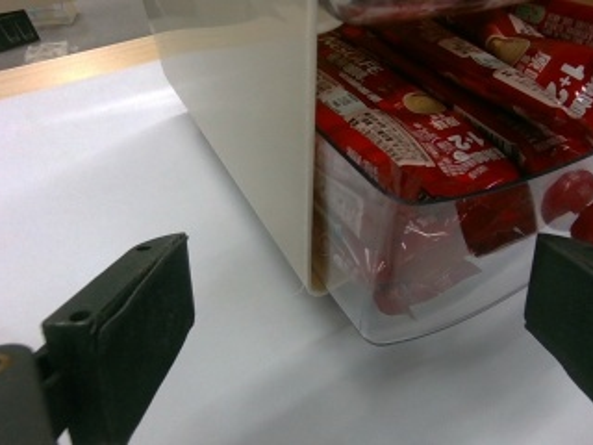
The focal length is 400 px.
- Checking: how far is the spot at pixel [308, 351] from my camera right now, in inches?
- I'd say 5.4 in.
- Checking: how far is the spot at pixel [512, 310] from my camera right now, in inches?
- I'd say 5.6 in.
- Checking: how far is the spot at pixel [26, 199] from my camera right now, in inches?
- I'd say 7.6 in.
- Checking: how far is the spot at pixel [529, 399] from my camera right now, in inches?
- I'd say 4.8 in.
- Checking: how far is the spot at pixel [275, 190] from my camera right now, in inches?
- I'd say 4.7 in.
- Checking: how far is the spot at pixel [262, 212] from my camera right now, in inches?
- I'd say 5.6 in.
